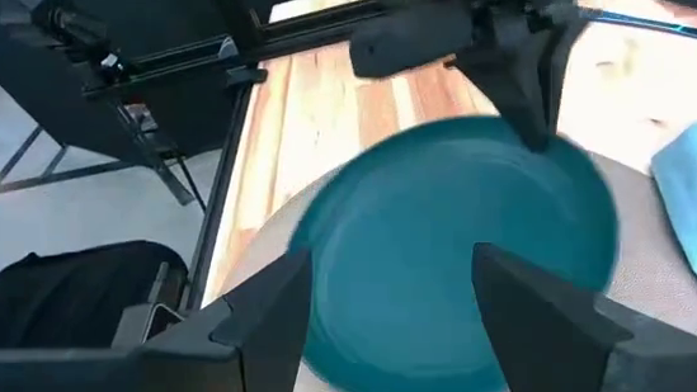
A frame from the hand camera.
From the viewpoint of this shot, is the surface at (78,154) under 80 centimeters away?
No
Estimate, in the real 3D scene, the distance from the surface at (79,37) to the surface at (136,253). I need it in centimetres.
32.1
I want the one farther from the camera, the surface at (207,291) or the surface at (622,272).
surface at (207,291)
